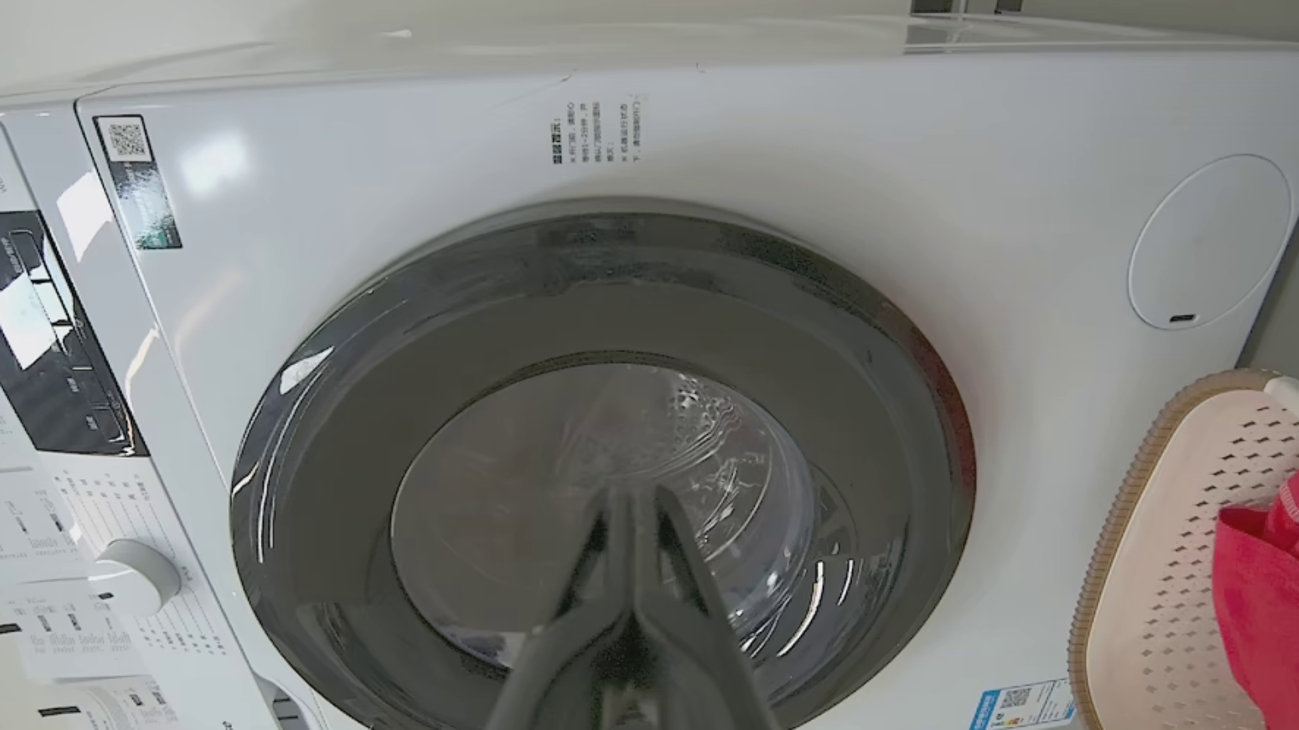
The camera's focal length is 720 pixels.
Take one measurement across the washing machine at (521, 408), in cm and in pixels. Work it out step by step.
Real span ~ 78.9 cm
Opposite edges: (38, 453), (1242, 343)
Span in the image = sqrt((1242 - 38)**2 + (453 - 343)**2) = 1209 px
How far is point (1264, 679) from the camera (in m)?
0.404
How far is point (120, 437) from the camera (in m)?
0.442
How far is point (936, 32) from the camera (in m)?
0.457
